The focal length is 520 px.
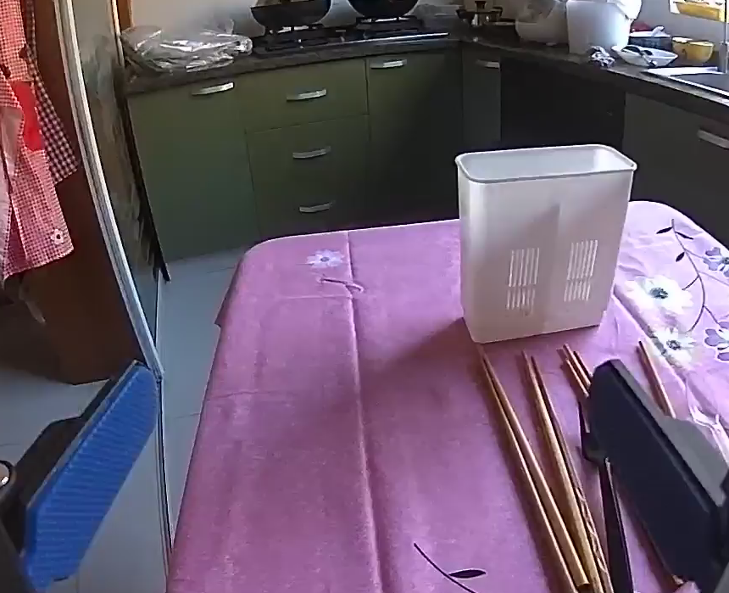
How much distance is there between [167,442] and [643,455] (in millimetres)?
1392

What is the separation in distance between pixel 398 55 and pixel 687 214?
3.979 ft

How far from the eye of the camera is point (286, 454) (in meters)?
0.370

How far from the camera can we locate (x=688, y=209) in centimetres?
104.4

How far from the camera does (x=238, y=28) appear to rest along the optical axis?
199.9cm

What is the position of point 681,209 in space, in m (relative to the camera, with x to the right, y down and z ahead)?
(0.758, -0.185, 1.067)

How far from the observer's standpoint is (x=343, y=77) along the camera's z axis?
1.774 metres

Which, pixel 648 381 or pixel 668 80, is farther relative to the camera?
pixel 668 80

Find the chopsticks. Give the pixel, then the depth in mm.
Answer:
(539, 480), 327 mm

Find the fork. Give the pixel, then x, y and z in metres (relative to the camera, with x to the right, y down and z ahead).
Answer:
[608,513], at (0.157, 0.148, 0.296)

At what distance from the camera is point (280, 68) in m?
1.686

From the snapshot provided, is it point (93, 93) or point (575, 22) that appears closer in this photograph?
point (93, 93)

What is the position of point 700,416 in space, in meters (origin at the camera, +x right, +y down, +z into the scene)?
(0.263, 0.104, 0.345)

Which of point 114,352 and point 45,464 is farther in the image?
point 114,352

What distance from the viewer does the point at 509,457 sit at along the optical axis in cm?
35.0

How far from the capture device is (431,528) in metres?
0.310

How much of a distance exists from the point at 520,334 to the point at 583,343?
0.197 ft

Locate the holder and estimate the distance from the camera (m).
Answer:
(542, 243), 0.399 m

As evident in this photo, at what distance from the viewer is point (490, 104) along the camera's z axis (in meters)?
1.776

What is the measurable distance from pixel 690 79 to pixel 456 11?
1198 mm
